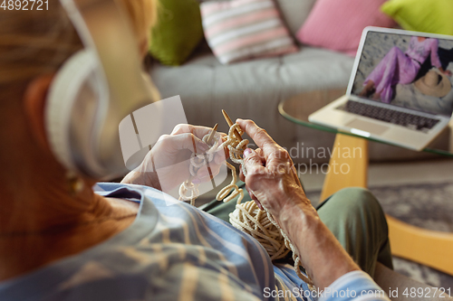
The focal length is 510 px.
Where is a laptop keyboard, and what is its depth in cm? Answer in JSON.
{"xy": [390, 116], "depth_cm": 124.5}
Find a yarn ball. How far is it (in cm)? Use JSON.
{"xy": [259, 229], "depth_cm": 84.2}
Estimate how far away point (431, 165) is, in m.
1.672
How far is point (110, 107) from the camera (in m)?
0.475
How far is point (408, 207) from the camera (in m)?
1.486
